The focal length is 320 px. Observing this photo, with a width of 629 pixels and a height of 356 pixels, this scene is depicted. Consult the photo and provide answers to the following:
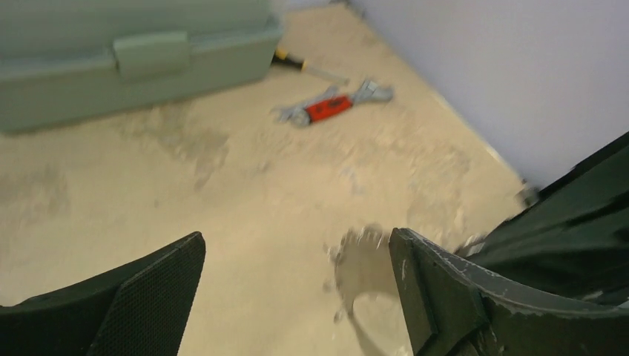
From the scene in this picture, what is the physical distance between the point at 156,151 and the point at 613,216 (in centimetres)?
50.0

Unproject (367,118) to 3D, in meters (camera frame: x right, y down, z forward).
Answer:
(0.097, -0.121, 0.637)

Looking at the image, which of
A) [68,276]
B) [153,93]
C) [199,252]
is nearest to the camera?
[199,252]

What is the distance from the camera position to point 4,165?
1.315ft

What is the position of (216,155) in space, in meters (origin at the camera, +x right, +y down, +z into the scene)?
(-0.158, -0.037, 0.494)

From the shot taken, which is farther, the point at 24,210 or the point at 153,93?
the point at 153,93

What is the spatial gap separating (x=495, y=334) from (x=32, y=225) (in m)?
0.49

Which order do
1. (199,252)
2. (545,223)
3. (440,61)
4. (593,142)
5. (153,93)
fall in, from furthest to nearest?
(440,61) → (593,142) → (153,93) → (545,223) → (199,252)

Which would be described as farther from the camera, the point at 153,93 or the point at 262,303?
the point at 153,93

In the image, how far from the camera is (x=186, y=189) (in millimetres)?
452

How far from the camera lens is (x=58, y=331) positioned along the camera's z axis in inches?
2.44

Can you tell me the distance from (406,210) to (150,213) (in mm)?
393

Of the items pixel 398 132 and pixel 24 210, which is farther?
pixel 398 132

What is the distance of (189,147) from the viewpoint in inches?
19.26

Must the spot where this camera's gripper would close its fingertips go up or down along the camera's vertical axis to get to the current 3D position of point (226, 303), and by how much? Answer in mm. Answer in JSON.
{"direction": "down", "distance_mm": 128}

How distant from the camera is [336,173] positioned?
54.3cm

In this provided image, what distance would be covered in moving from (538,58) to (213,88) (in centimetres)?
60.8

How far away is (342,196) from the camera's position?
52.2cm

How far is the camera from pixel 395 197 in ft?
1.81

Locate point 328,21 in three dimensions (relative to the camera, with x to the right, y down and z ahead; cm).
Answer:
(2.6, -38.8, 78.1)

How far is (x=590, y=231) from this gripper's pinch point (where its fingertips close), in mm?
153

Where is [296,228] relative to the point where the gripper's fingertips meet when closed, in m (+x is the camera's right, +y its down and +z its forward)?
(-0.025, 0.048, 0.321)

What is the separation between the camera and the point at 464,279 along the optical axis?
0.291ft

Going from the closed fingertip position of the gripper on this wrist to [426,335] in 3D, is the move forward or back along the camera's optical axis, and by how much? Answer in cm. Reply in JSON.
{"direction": "back", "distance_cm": 4.0}

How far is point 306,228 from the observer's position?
474mm

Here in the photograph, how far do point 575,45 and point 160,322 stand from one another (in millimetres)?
732

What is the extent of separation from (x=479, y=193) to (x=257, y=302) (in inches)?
18.19
